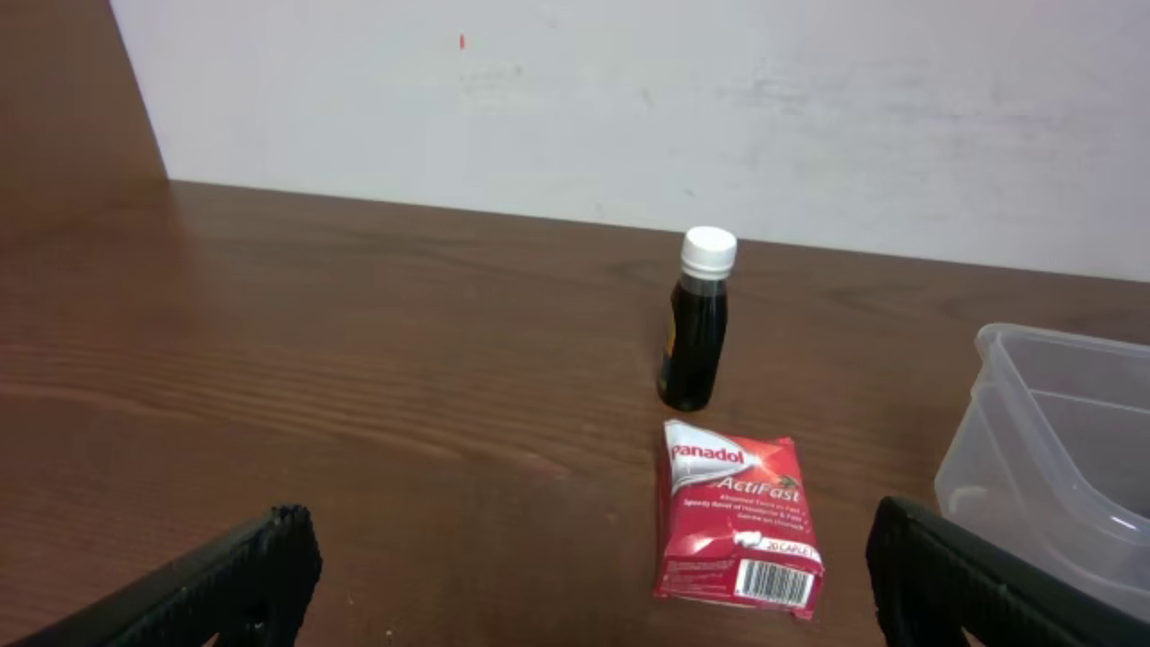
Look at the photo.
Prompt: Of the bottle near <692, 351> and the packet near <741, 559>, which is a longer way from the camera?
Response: the bottle

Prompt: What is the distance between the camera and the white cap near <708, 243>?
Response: 12.6 inches

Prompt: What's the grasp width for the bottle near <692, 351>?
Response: 1.2 inches

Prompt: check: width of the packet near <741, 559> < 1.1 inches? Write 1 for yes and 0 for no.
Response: 0

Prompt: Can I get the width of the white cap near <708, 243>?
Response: 1.1 inches

